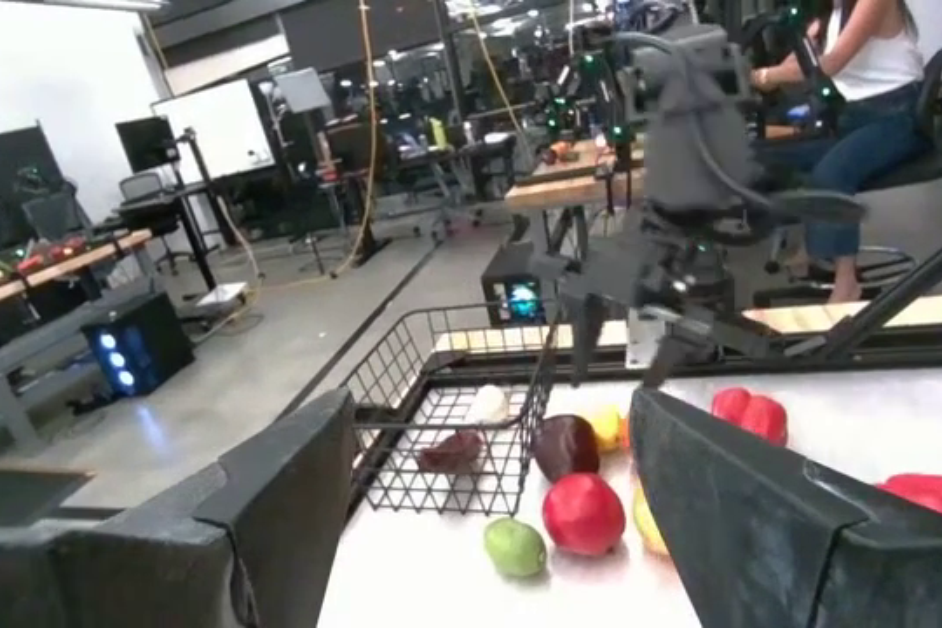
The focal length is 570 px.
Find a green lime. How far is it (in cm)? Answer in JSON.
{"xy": [513, 541], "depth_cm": 47.3}
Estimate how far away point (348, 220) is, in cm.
472.0
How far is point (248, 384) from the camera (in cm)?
293.6
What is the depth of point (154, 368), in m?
3.117
